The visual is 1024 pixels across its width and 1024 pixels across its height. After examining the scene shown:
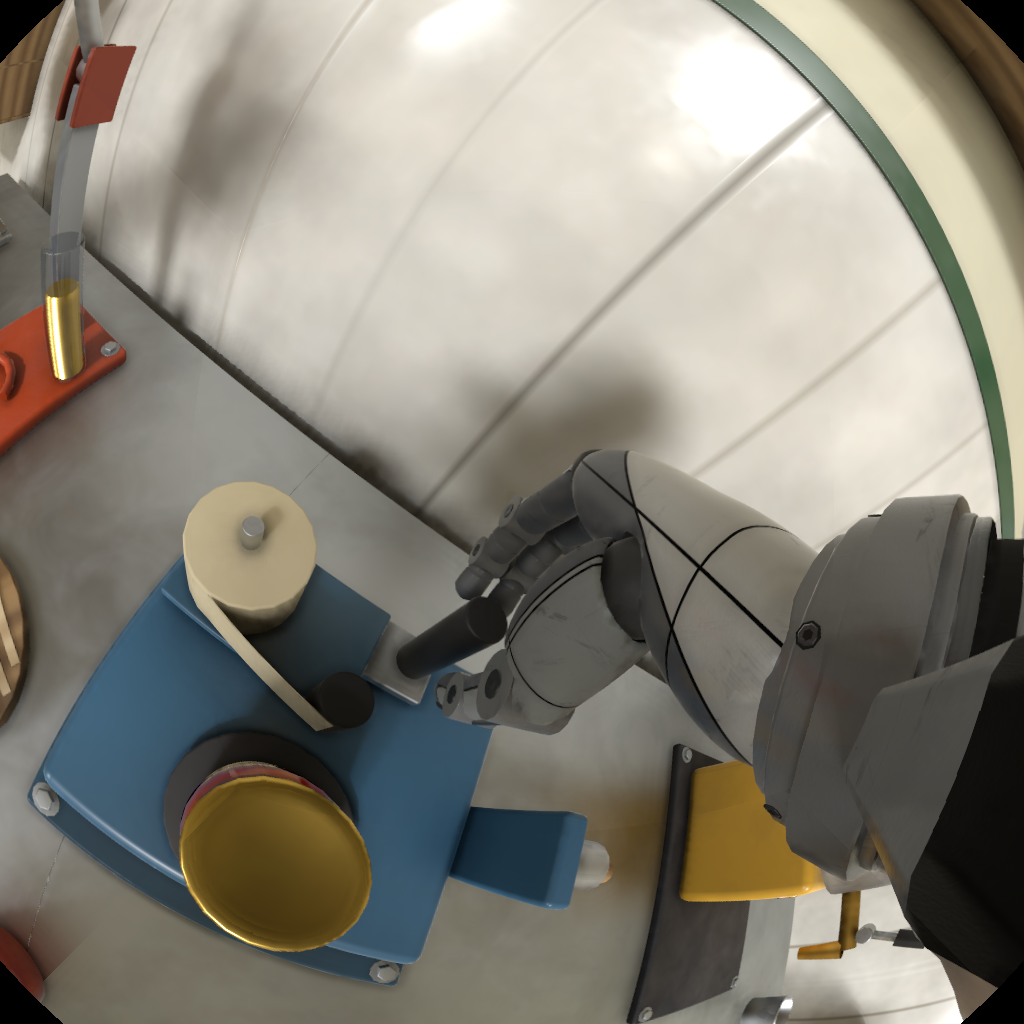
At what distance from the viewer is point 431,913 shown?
5.67 inches

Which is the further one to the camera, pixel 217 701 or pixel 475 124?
pixel 475 124

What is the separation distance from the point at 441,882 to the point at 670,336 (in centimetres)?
37.4

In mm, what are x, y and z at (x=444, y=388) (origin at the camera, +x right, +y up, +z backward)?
(-56, 102, -327)

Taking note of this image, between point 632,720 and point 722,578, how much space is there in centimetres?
42.6

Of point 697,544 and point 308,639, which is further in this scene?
point 308,639

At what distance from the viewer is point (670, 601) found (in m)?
0.068

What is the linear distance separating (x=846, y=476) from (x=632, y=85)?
345mm

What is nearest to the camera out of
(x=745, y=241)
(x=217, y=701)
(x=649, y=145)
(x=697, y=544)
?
(x=697, y=544)

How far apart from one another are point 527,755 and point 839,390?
395 mm

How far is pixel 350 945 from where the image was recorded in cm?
11.0

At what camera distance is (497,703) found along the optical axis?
10.3 centimetres

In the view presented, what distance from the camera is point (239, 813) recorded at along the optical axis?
0.252 feet

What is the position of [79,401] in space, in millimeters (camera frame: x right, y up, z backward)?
(-372, 95, -201)

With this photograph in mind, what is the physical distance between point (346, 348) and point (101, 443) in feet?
0.766

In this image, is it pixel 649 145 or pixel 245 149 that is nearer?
pixel 649 145

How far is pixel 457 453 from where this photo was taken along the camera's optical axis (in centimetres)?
36.8

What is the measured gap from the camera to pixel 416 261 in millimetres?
260

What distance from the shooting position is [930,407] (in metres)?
0.208

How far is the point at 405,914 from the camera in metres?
0.137

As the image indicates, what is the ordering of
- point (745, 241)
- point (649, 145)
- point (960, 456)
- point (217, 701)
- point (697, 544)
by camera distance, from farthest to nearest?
point (960, 456) > point (745, 241) > point (649, 145) > point (217, 701) > point (697, 544)

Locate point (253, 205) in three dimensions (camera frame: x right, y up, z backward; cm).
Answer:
(-22.7, 26.9, -23.8)

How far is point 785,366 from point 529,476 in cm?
23.5
